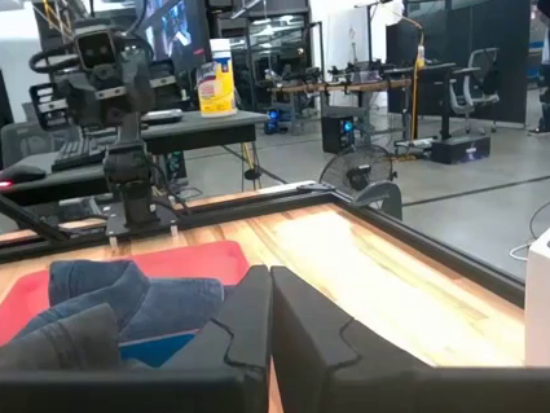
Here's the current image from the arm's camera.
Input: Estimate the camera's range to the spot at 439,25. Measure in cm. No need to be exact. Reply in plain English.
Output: It's about 474 centimetres away.
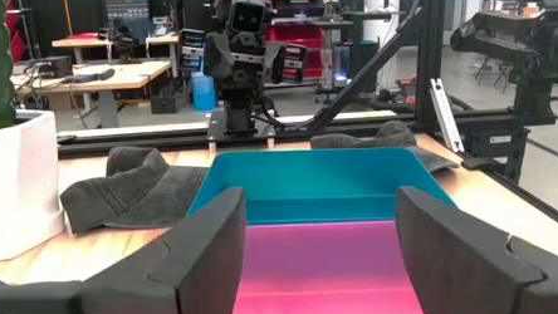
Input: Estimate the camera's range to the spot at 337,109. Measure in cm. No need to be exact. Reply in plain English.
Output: It's about 82 centimetres away.
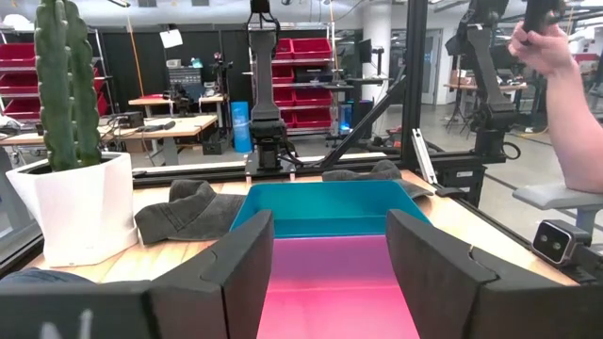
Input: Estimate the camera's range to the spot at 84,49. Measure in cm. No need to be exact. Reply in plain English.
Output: It's about 43 centimetres away.
